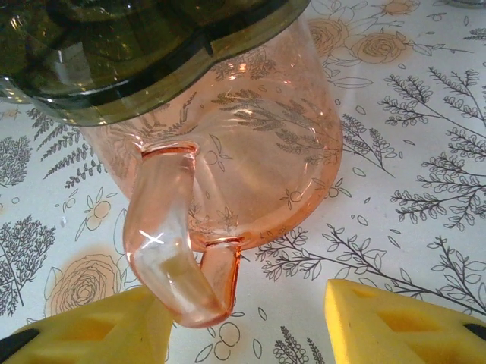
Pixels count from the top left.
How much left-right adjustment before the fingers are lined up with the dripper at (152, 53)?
left by 0.019 metres
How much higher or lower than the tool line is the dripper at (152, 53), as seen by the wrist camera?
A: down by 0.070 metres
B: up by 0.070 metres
B
